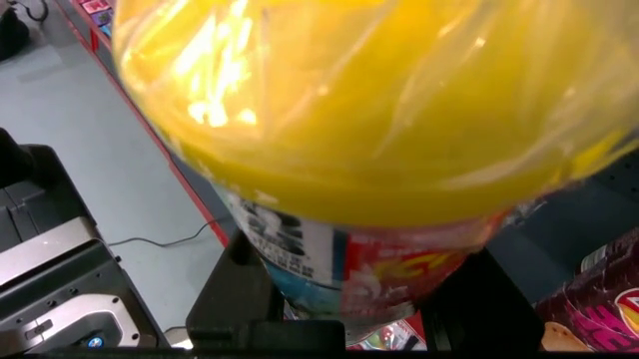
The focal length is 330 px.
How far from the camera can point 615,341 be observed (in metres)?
0.192

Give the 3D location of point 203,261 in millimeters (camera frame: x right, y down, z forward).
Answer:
(-465, 321, 1315)

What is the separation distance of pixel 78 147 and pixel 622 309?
1960 millimetres

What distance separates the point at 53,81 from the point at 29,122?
305 millimetres

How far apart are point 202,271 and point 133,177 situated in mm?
575

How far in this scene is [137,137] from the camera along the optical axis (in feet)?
5.307

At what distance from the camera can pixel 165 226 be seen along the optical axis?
53.94 inches

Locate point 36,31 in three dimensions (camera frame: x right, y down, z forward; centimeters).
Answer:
(-178.9, -94.7, 208.9)

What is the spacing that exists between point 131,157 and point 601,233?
1.696 m

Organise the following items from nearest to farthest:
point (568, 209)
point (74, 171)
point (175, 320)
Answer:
point (568, 209) → point (175, 320) → point (74, 171)

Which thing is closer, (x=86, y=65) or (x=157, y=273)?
(x=157, y=273)

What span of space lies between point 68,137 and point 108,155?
0.868ft

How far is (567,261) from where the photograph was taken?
0.363 m

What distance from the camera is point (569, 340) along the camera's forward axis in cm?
22.3

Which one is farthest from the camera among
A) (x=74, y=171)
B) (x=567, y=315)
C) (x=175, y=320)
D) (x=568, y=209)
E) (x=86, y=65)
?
(x=86, y=65)

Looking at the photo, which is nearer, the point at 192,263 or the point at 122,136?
the point at 192,263

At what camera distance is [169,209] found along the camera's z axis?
1.410 metres

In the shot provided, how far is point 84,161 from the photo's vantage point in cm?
155.3

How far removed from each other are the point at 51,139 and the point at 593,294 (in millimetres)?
2084

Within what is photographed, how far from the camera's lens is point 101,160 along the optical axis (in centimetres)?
155.4

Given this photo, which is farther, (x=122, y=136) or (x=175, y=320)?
(x=122, y=136)

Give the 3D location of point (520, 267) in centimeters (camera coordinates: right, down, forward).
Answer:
(21.4, 9.3, 35.6)

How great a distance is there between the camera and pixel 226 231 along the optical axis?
1280 millimetres
